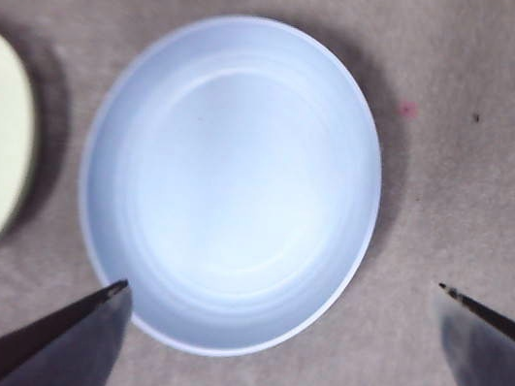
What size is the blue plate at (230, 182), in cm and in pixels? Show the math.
Physical span: about 19.9 cm
Edge pixels: (230, 16), (230, 356)
Span in the image = 356 - 16 = 340 px
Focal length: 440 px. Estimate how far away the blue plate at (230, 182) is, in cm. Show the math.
Distance = focal length * physical span / span in the image = 440 * 19.9 / 340 = 25.8 cm
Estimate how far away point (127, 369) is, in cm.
30.3
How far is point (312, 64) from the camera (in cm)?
25.6
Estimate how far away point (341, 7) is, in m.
0.27
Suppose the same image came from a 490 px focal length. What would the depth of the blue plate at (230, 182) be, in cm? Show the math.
Distance = focal length * physical span / span in the image = 490 * 19.9 / 340 = 28.7 cm
